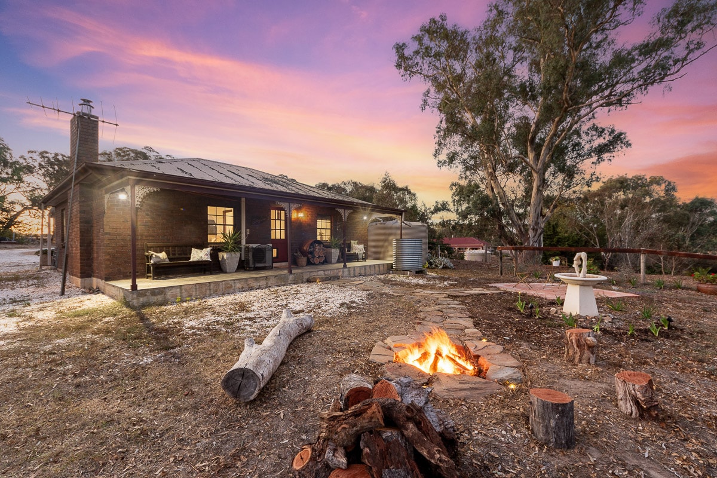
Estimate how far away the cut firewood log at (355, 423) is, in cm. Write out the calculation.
Opposite edges: (320, 434), (383, 417)
Real size ≈ 33.9 cm
Apparent size = √((383 - 320)² + (434 - 417)²) = 65 px
Focal length ≈ 280 px
Distance = focal length × real size / apparent size = 280 × 33.9 / 65 = 146.0 cm
